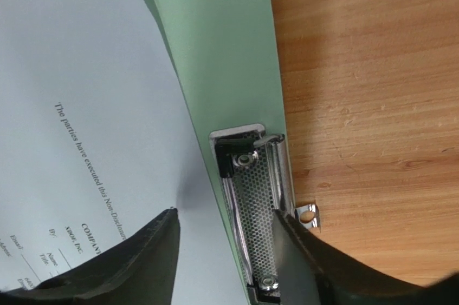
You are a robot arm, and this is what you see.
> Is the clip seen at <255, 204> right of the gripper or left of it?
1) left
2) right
2)
